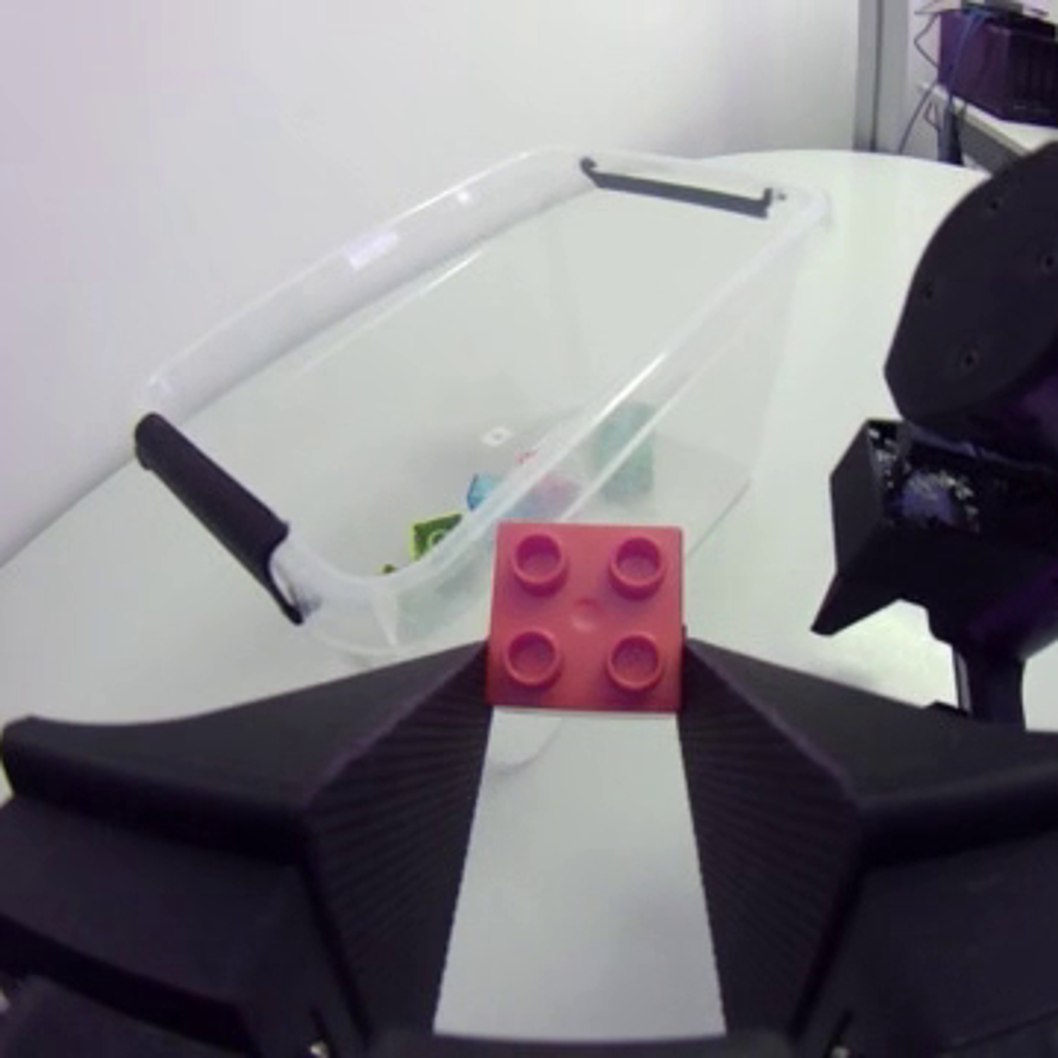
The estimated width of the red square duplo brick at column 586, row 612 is 3 cm.
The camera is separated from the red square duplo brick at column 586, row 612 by 10 cm.
